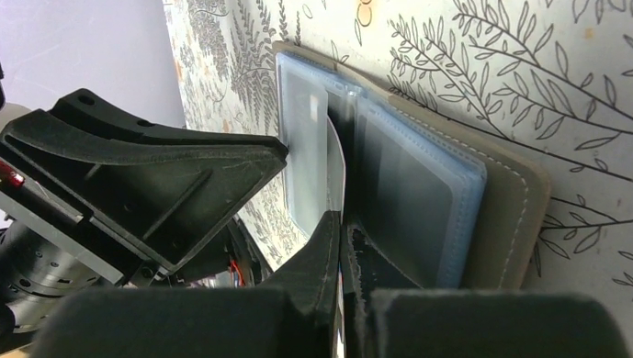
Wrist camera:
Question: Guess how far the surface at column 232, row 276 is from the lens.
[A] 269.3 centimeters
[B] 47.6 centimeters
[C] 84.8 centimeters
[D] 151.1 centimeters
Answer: [B] 47.6 centimeters

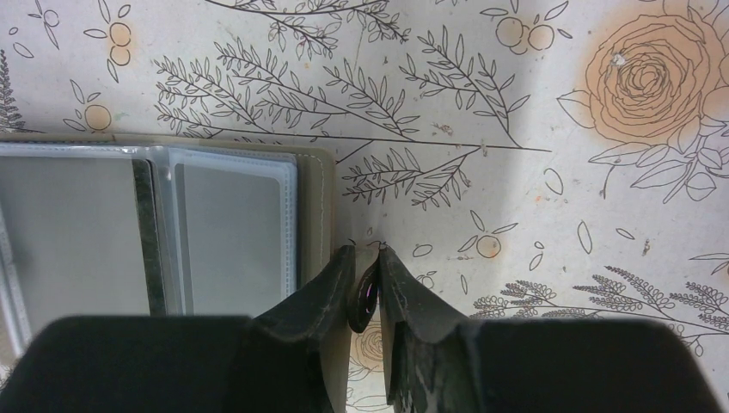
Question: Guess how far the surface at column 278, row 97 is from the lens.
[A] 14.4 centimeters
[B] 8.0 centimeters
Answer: [A] 14.4 centimeters

